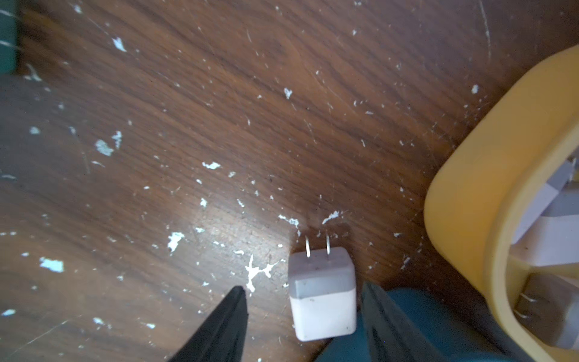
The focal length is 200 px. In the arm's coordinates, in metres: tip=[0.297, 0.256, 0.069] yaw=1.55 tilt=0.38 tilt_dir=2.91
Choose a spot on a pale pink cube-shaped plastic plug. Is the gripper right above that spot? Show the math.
Pale pink cube-shaped plastic plug: at (323, 301)
Spot straight below the gripper: (292, 249)
Gap right in the picture ≈ 0.017 m
Gap up in the picture ≈ -0.021 m
Picture right, in the arm's axes = (cos(yaw), sin(yaw)) = (cos(1.55), sin(1.55)) = (0.021, 1.000)
Picture up, in the arm's axes = (-sin(yaw), cos(yaw)) = (-1.000, 0.021)
Move = gap right × picture right + gap up × picture up = 0.017 × (0.021, 1.000) + (-0.021) × (-1.000, 0.021) = (0.021, 0.017) m
Goal = tip + move = (0.297, 0.256) + (0.021, 0.017) = (0.318, 0.273) m
Distance to move = √(0.021² + 0.017²) = 0.027 m
Lined up (within 0.02 m)? 0.027 ≥ 0.02, so no
